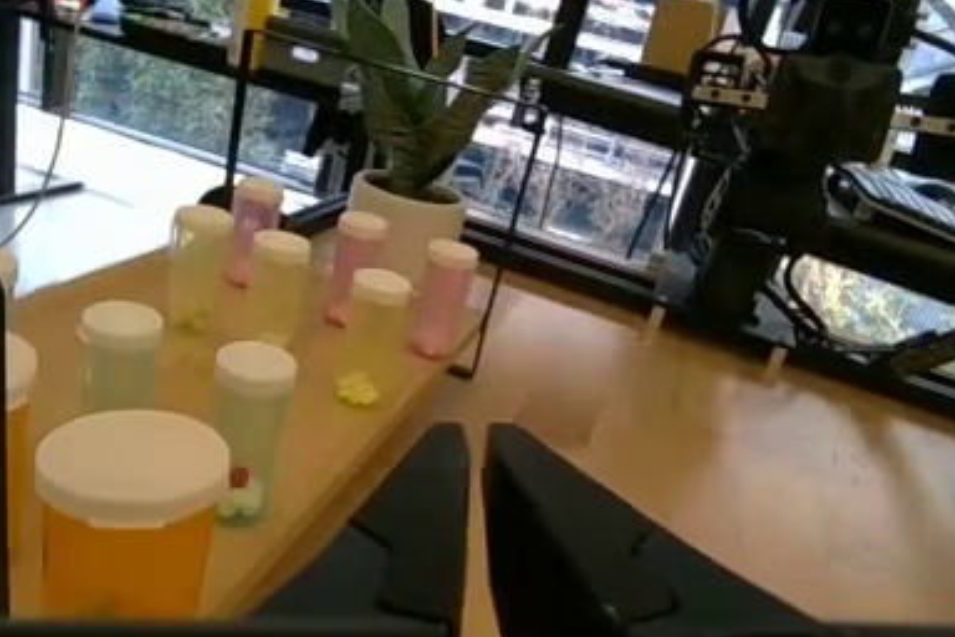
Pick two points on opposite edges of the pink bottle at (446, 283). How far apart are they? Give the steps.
Actual span ≈ 6.4 cm
Opposite edges: (429, 357), (456, 241)
Span in pixels = √((456 - 429)² + (357 - 241)²) = 119 px
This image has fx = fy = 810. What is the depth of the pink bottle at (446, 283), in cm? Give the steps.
Distance = focal length × actual span / span in pixels = 810 × 6.4 / 119 = 43.6 cm
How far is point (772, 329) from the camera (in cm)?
69.0
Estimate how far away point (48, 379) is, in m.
0.33
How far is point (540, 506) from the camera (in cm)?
7.8
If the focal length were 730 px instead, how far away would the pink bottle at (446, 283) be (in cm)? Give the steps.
Distance = focal length × actual span / span in pixels = 730 × 6.4 / 119 = 39.3 cm
